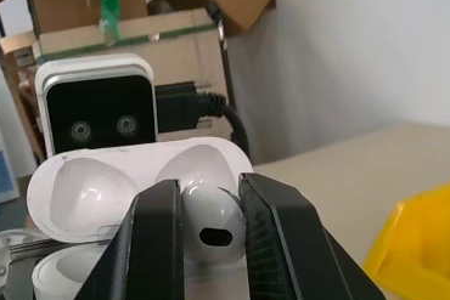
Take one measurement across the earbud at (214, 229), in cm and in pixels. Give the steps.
True size ≈ 1.7 cm
Endpoints: (213, 184), (215, 264)
Size in pixels = √((215 - 213)² + (264 - 184)²) = 80 px
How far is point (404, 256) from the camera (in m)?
0.40
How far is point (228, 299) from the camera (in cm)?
10.3
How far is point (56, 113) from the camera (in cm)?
18.8
